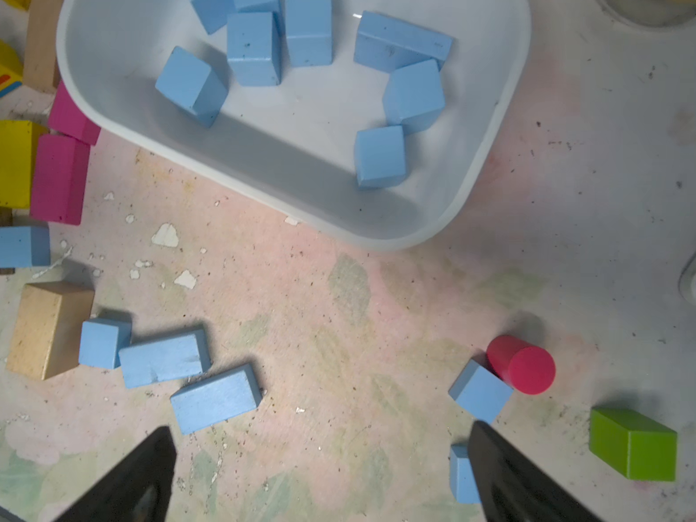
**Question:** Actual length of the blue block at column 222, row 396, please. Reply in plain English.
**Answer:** The span of the blue block at column 222, row 396 along its longest direction is 65 mm.

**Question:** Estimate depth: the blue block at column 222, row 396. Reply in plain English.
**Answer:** From the look of it, the blue block at column 222, row 396 is 221 mm from the camera.

